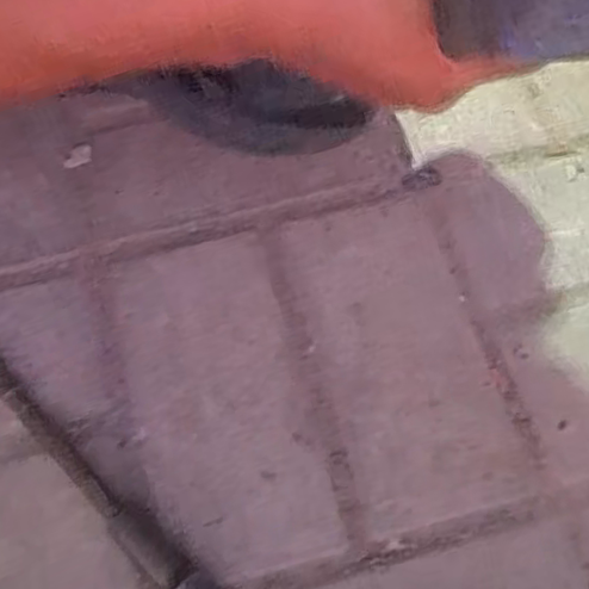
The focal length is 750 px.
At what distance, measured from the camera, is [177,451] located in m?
0.385

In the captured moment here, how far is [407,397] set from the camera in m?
0.397

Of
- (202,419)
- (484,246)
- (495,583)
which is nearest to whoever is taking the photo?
(495,583)

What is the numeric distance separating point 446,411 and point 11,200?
284 millimetres

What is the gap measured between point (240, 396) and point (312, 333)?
0.054 m

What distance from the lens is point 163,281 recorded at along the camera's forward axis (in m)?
0.429

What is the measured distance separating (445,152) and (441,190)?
0.030 meters

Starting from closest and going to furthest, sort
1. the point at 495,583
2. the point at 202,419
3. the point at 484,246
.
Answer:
the point at 495,583
the point at 202,419
the point at 484,246

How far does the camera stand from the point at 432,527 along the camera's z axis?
1.200 feet

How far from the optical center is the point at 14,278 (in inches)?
17.01

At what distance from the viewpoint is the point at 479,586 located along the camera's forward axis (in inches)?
13.93

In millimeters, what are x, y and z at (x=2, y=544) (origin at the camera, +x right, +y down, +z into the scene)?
(-141, 121, 365)

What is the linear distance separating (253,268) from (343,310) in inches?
2.27

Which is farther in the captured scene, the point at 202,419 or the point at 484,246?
the point at 484,246

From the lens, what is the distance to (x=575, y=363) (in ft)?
1.322

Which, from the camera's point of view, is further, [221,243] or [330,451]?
[221,243]

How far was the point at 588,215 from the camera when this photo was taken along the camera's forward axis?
0.448 m

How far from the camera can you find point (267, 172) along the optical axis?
462mm

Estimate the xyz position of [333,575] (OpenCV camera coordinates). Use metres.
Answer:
(0.018, 0.133, 0.358)

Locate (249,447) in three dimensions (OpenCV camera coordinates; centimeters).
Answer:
(-2.3, 7.8, 38.6)

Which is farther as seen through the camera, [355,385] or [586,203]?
[586,203]

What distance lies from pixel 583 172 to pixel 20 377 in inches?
13.80

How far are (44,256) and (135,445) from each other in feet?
0.426
